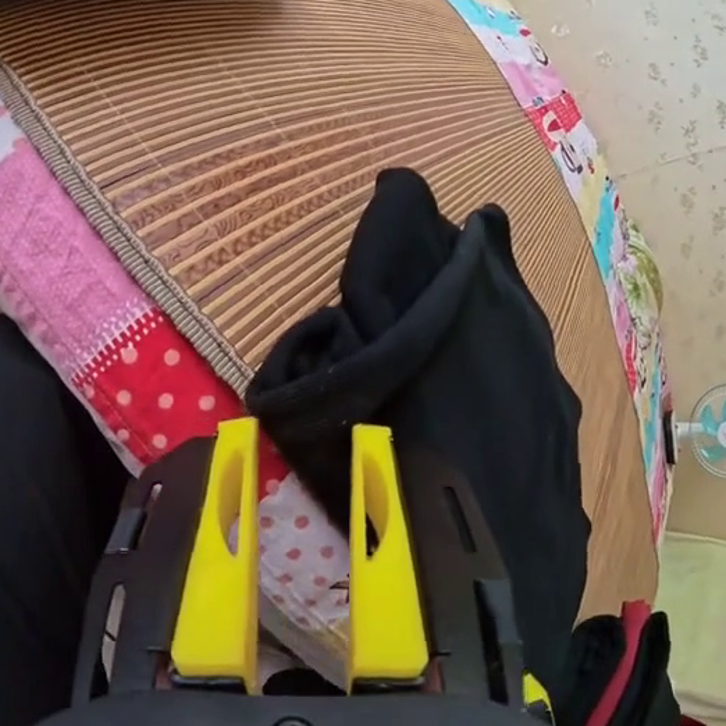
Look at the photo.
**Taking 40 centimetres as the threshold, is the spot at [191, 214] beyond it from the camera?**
No.

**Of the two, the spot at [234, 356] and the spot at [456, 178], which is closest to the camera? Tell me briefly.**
Looks like the spot at [234, 356].

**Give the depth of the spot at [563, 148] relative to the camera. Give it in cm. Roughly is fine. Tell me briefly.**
It's about 95 centimetres away.

